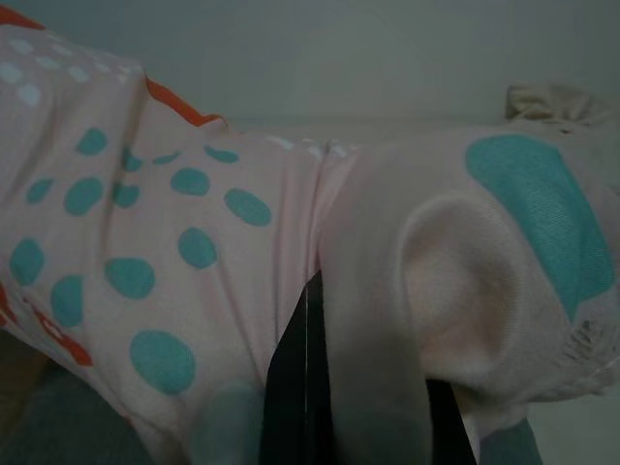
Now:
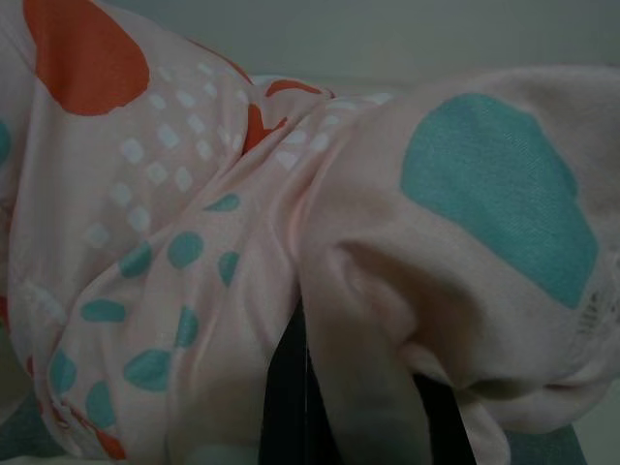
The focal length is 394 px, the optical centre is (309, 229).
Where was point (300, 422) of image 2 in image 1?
on the gripper
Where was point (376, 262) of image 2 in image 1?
moved
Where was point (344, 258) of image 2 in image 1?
moved
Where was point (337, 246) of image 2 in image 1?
moved
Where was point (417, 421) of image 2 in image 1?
on the gripper
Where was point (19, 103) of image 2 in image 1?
out of view
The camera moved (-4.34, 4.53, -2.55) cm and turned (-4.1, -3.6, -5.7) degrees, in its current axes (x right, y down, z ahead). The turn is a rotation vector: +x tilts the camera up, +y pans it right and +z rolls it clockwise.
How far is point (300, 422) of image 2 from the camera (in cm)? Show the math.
Same point in image 1: it moves with the camera, so can't triangulate
Depth ≈ 6.2 cm
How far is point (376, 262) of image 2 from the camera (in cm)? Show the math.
Same point in image 1: it moved, so can't triangulate
Depth ≈ 6.5 cm
